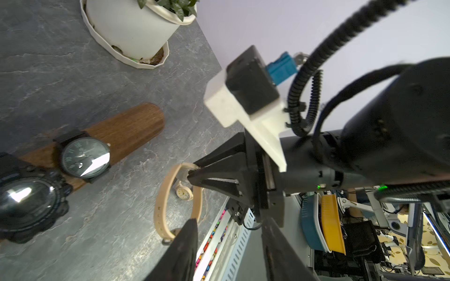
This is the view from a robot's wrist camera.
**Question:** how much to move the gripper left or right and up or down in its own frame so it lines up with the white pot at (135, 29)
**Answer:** Left 6.3 inches, then up 4.8 inches.

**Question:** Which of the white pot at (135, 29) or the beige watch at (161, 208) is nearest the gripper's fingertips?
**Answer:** The beige watch.

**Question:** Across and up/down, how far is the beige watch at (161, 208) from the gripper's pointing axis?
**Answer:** Left 2.4 inches, then down 1.2 inches.

